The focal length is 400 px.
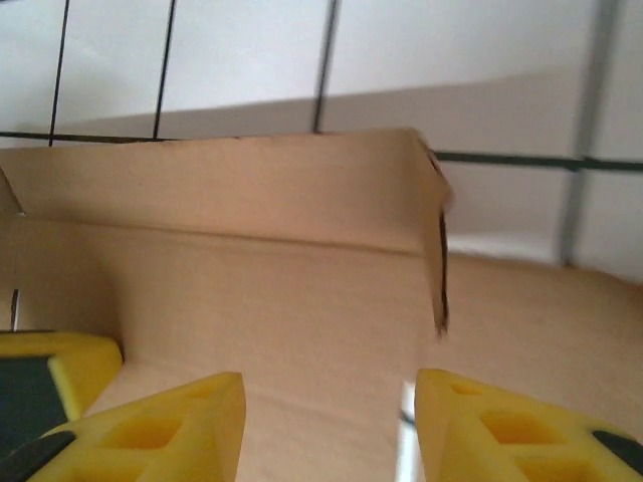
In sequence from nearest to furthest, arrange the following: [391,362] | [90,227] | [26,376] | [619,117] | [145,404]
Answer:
[145,404] → [619,117] → [391,362] → [26,376] → [90,227]

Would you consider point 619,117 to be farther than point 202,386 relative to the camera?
Yes

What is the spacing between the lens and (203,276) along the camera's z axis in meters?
0.20

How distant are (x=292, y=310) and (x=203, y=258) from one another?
0.06 metres

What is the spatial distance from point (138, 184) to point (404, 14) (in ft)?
0.49

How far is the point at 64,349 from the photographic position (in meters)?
0.19

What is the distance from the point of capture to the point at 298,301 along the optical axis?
0.17 meters

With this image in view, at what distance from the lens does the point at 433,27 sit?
0.15 m

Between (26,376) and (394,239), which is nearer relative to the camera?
(394,239)

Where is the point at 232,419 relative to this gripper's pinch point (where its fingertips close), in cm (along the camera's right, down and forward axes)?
(-2.1, 0.3, -0.9)

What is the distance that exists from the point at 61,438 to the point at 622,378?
0.479 feet

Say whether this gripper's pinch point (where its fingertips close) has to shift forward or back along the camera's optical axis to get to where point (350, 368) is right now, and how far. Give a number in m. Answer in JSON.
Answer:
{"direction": "forward", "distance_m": 0.068}

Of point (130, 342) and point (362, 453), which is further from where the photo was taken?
point (130, 342)

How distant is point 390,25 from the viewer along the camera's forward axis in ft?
0.52

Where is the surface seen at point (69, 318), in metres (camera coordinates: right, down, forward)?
(-0.157, 0.046, 0.245)

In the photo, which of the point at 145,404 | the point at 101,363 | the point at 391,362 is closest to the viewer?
the point at 145,404

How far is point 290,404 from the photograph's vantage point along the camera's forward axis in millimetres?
173

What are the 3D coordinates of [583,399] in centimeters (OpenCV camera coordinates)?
(8.3, 4.9, 12.5)

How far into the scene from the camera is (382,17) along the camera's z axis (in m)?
0.16

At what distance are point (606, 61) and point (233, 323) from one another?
0.574 feet

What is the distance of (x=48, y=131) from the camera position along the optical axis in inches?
10.33

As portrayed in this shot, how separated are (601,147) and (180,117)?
187 mm

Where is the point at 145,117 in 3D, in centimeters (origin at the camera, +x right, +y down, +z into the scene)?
(-9.8, -7.1, 22.0)

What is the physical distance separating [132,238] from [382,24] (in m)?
0.17

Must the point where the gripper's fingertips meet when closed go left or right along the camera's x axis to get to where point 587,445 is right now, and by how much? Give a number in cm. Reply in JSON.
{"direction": "right", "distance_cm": 3.8}

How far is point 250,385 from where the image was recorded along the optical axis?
0.18 m

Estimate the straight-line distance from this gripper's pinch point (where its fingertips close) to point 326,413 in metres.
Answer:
0.08
